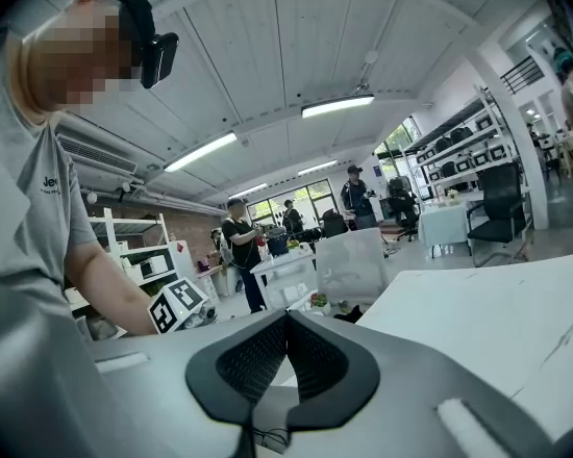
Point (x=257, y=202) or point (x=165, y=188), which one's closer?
point (x=165, y=188)
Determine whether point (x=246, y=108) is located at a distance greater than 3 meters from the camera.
nope
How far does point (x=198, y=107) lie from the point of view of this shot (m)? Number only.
1.63
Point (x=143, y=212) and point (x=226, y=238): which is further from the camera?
point (x=143, y=212)
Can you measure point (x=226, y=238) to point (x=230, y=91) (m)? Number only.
1.88
